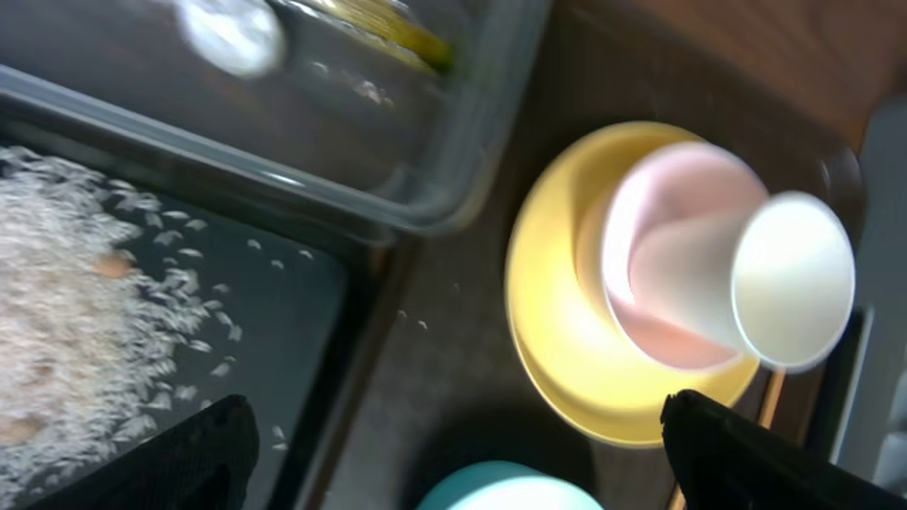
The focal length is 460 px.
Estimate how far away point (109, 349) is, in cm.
20.9
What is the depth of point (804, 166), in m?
0.33
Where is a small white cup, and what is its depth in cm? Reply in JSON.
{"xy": [741, 274], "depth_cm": 21.3}
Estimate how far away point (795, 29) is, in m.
0.33
